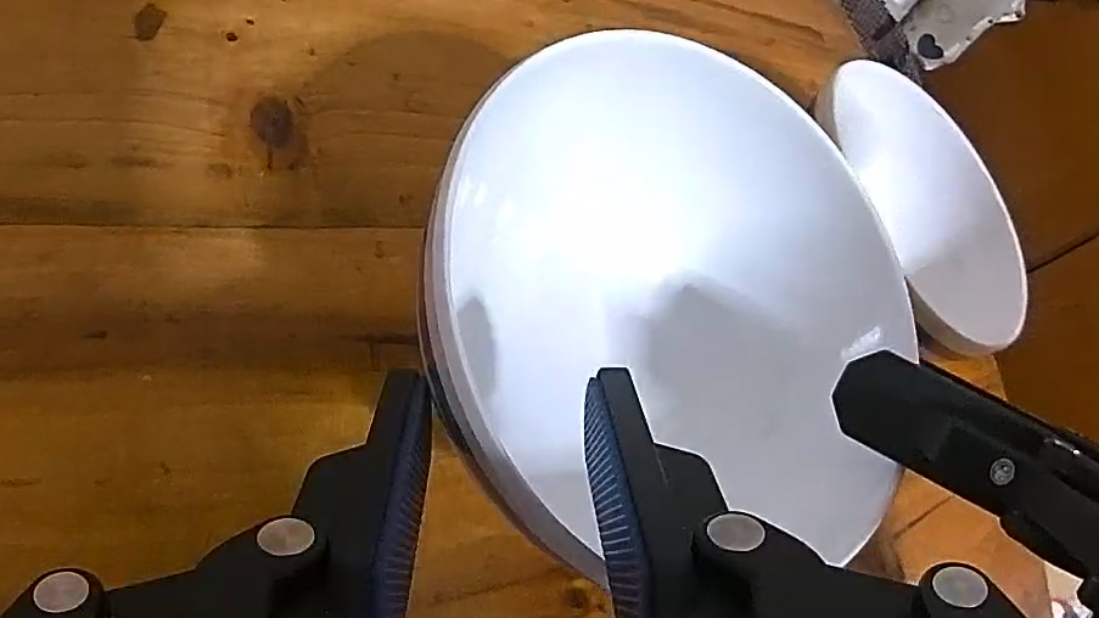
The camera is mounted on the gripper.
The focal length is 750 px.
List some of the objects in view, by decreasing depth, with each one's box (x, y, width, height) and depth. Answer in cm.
white bowl: [817, 61, 210, 294]; 25.9 cm
white bowl: [420, 32, 496, 548]; 15.8 cm

